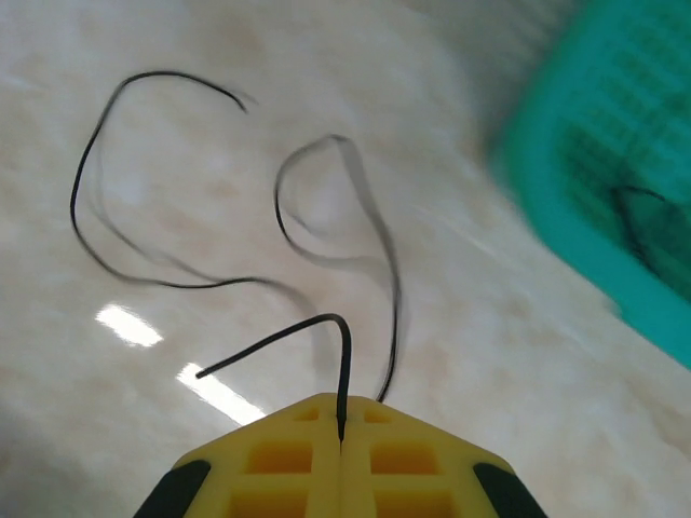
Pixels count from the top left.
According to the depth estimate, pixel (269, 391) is 23 cm from the camera.
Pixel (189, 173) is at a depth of 21 cm.
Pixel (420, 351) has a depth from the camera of 24 cm.
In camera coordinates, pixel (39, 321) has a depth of 21 cm.
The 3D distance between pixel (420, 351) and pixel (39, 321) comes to 20 cm.
